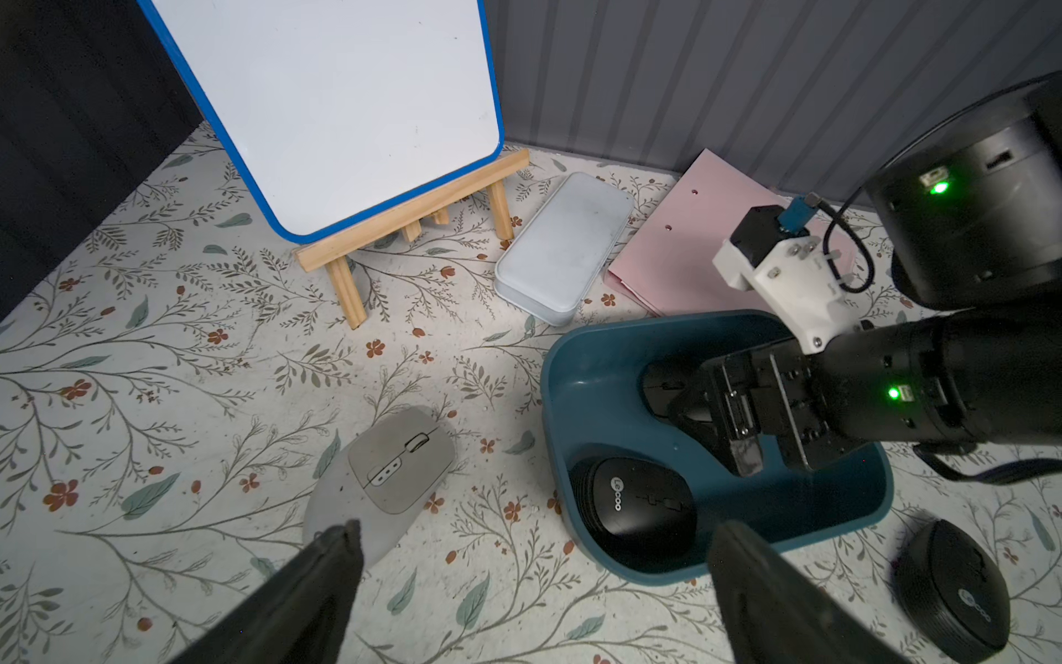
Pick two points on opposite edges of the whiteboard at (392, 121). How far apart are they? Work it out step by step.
Real size ≈ 21.2 cm
Opposite edges: (209, 121), (500, 121)
Size in pixels = 500 - 209 = 291 px
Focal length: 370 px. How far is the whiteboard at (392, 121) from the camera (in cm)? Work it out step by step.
Distance = focal length × real size / size in pixels = 370 × 21.2 / 291 = 27.0 cm
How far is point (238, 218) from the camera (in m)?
0.385
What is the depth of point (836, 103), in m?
0.485
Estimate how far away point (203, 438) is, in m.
0.272
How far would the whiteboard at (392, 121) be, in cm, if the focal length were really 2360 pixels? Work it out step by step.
Distance = focal length × real size / size in pixels = 2360 × 21.2 / 291 = 171.9 cm
